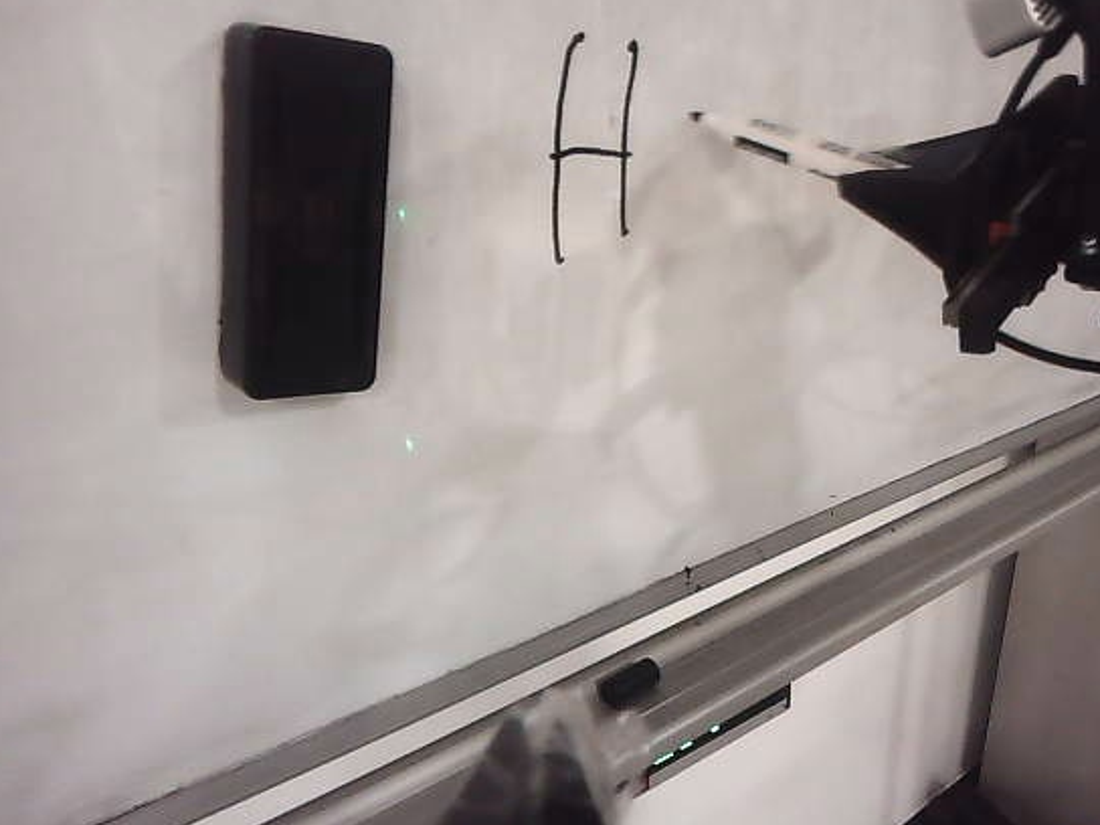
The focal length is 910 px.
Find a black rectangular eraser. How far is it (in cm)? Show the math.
Position in the image: (306, 96)
Endpoints: (303, 396), (308, 34)
Size in the image = sqrt((308 - 303)**2 + (396 - 34)**2) = 362 px
True size ~ 12.5 cm
Distance = focal length * true size / size in the image = 910 * 12.5 / 362 = 31.4 cm
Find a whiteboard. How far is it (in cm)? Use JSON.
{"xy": [203, 571], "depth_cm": 35.7}
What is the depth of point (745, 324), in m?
0.51
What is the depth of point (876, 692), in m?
1.30
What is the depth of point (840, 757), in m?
1.29
